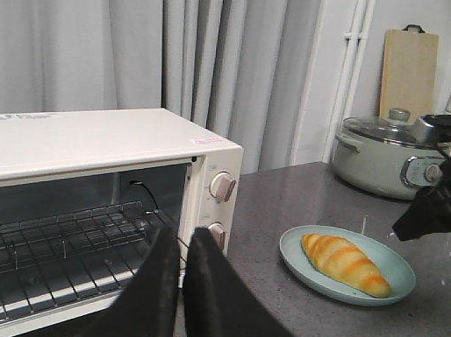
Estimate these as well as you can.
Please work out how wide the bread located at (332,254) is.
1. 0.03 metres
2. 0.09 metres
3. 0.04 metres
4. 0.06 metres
4
